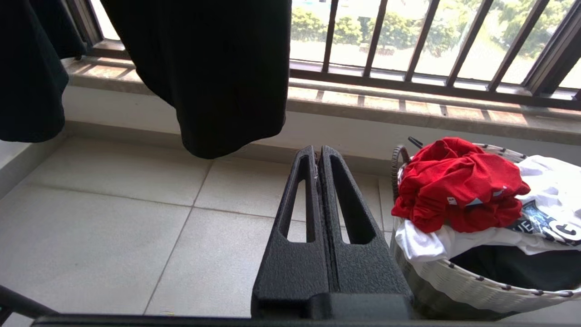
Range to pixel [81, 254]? 82.9 cm.
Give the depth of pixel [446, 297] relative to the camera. 57.0 cm.
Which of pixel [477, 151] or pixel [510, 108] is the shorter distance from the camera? Pixel [477, 151].
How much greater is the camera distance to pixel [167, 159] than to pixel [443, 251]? 60.4 cm.
